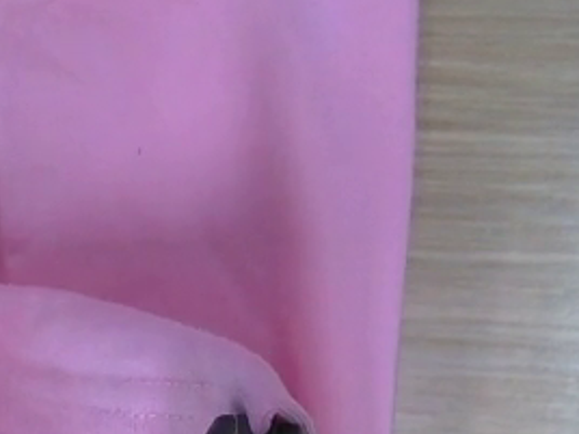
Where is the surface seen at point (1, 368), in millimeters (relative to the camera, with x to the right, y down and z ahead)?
(-61, 32, 175)

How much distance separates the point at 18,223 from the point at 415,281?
10.9cm

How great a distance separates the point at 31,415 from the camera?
0.557ft

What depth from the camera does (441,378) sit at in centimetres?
23.0

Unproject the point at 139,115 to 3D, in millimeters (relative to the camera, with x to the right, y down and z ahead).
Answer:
(-38, -25, 221)

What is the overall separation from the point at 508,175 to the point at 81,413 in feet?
0.397

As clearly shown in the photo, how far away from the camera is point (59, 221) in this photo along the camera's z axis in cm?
22.8

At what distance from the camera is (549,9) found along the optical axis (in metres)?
0.211

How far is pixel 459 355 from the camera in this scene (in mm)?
229

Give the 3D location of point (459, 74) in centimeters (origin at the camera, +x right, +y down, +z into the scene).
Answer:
(4.2, -3.4, 21.6)

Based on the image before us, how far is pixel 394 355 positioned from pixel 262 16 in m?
0.093

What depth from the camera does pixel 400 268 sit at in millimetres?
223

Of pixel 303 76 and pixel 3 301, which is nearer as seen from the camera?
pixel 3 301

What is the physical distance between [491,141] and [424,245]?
3.1 centimetres

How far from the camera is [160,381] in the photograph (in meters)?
0.168

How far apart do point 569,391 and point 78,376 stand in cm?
13.2

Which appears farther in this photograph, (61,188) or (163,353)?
(61,188)

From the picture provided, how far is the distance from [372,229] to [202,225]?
4.4cm

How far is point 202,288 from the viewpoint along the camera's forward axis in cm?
22.6

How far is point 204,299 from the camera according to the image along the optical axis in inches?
8.89

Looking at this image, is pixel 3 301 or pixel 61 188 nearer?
pixel 3 301
